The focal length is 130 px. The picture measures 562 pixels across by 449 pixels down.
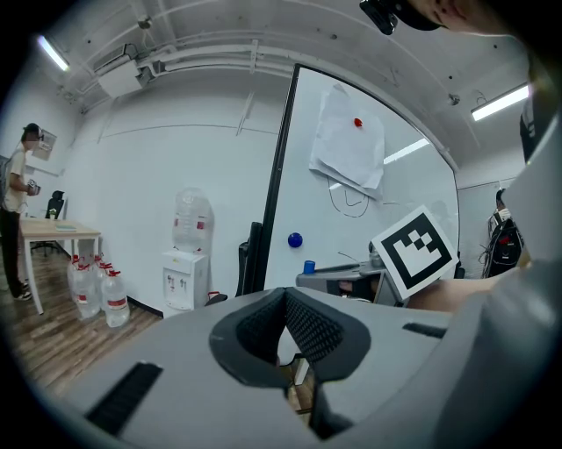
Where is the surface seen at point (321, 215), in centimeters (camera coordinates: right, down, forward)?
(8.4, -1.8, 27.3)

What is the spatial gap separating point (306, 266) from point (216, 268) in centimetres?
112.9

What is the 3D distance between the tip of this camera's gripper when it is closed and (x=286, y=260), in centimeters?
14.8

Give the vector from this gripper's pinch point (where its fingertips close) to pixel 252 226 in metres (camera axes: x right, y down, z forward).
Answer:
(-0.063, -0.048, 0.129)

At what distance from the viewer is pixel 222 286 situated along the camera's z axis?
3.527 feet

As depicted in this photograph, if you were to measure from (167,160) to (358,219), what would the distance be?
170.6cm

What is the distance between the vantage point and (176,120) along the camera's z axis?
42.35 inches

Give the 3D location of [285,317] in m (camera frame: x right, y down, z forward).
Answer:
(0.003, 0.079, 0.098)

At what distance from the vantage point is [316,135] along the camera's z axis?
27.2cm

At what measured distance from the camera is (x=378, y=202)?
30.4 centimetres

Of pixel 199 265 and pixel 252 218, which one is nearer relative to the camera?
pixel 199 265

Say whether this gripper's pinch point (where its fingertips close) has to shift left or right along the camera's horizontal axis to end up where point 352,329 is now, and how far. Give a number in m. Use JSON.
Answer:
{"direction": "right", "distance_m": 0.023}

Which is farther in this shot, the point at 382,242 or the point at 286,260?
the point at 286,260

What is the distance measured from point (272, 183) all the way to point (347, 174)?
0.18 meters

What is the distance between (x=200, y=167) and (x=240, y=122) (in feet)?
2.15

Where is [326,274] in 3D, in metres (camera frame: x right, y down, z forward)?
(0.056, 0.066, 0.158)

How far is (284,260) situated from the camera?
256 millimetres

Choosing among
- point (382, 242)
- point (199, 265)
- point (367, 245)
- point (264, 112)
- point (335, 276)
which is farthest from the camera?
point (264, 112)

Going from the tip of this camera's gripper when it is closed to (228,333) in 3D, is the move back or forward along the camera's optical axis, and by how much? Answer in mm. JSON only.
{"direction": "back", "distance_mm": 66}

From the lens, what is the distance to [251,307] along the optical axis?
0.07 m

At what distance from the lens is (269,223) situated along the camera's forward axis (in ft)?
0.83

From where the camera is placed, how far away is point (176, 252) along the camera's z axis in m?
0.86

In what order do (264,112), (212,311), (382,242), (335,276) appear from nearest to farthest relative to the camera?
(212,311), (382,242), (335,276), (264,112)

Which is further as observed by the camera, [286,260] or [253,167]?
[253,167]

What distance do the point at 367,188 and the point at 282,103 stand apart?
170.5 cm

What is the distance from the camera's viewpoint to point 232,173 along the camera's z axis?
1.15 metres

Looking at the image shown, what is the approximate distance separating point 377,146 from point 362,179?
0.14m
